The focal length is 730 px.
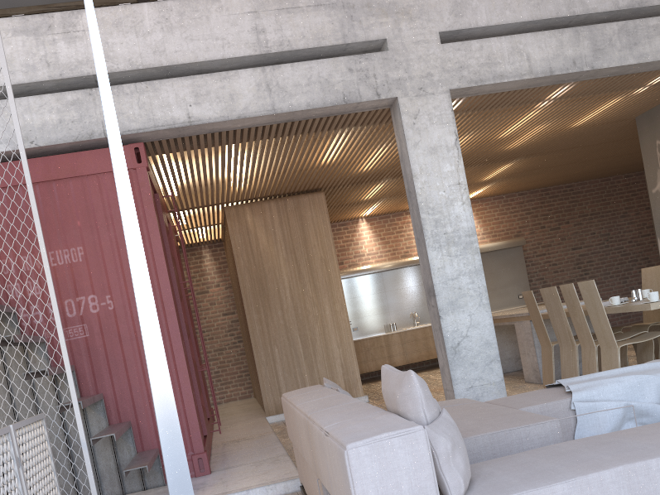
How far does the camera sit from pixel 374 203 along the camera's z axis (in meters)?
13.4

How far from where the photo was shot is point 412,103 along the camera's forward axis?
7.18 m

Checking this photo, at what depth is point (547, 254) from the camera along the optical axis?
15605 mm

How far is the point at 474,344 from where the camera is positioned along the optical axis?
274 inches

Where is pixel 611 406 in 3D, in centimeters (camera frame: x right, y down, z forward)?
(191, 107, 476)

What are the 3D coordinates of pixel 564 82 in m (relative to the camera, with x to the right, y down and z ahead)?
(2.45, -1.71, 7.78)

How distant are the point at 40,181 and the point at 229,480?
3130mm

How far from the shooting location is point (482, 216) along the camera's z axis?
50.8ft

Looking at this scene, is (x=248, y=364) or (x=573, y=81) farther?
(x=248, y=364)

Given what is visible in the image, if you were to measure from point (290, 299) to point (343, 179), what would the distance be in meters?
1.89

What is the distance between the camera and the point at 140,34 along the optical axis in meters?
6.89

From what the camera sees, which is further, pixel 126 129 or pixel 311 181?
pixel 311 181

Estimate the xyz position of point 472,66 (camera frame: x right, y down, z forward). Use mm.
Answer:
(1392, -1742, 7320)

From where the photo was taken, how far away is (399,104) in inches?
282

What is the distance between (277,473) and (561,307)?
3549mm

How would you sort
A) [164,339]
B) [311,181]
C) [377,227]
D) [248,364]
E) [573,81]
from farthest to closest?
[377,227]
[248,364]
[311,181]
[573,81]
[164,339]

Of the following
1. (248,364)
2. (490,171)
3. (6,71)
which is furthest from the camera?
(248,364)

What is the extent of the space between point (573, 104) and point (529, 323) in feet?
8.76

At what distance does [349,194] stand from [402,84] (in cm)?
494

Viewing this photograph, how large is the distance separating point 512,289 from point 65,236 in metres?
10.3

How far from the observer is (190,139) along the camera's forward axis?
771cm

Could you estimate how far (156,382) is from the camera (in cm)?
281

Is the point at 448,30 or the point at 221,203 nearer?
the point at 448,30
